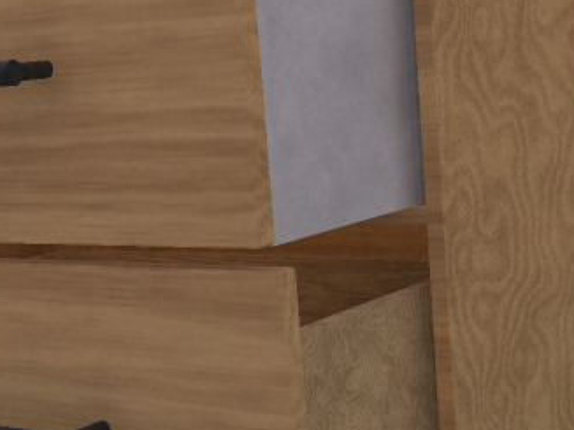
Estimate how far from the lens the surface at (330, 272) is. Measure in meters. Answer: 0.808
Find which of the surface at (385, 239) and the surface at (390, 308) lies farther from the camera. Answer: surface at (385, 239)
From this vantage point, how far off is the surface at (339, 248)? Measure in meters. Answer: 0.939
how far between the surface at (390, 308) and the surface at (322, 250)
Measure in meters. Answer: 0.276
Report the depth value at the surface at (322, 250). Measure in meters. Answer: 0.947
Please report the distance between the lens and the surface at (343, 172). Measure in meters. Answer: 0.638
